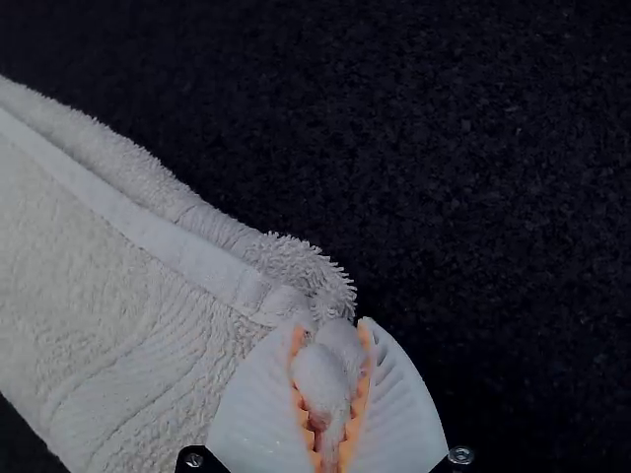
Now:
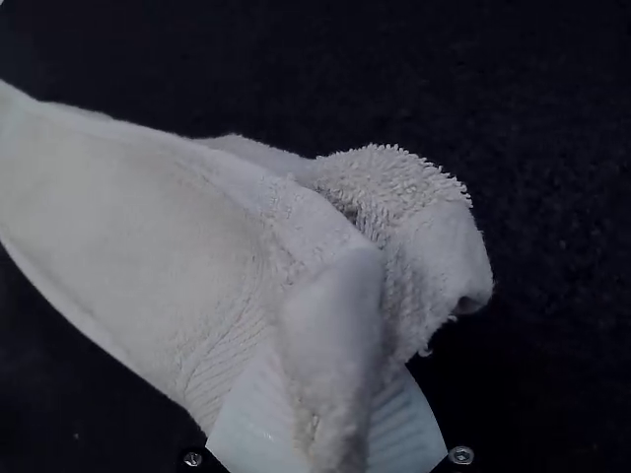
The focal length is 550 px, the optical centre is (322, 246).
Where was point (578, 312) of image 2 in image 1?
[494, 211]
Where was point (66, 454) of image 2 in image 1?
out of view
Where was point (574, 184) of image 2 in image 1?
[480, 56]
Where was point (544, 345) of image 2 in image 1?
[449, 256]
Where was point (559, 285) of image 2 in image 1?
[465, 176]
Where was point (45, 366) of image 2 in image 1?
out of view
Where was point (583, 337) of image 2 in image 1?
[504, 244]
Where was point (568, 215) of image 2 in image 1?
[473, 91]
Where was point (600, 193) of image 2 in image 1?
[517, 65]
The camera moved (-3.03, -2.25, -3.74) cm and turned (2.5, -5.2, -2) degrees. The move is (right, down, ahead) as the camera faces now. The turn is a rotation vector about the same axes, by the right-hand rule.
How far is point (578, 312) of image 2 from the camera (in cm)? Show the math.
Match in image 1: (494, 211)
Lens distortion: too large to triangulate
Estimated depth ≈ 15.6 cm
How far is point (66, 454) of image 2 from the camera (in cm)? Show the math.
Match in image 1: out of view, so can't triangulate
Estimated depth ≈ 22.4 cm
